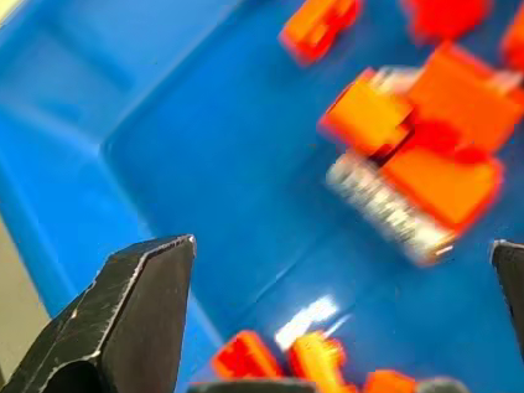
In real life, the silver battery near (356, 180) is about 49 mm long.
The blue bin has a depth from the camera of 236 mm.
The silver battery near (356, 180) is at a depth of 171 mm.
